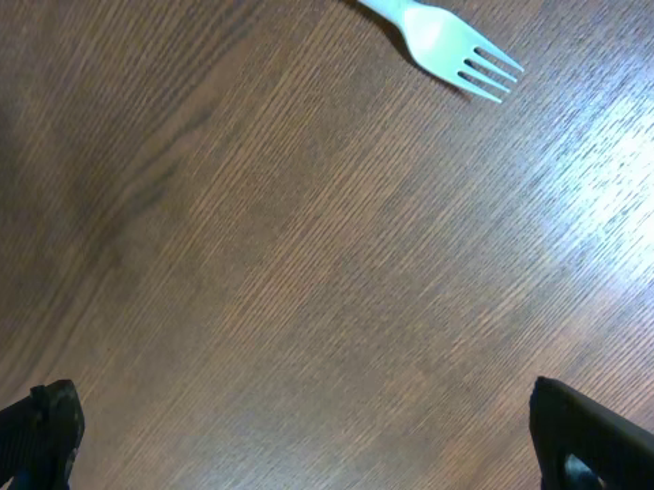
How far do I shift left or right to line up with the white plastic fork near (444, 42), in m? 0.069 m to the right
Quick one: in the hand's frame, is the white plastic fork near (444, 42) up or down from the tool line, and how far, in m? 0.071 m up
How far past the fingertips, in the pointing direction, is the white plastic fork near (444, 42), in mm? around 154 mm
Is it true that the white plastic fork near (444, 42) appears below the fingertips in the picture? no
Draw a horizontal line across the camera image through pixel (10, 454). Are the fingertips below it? no
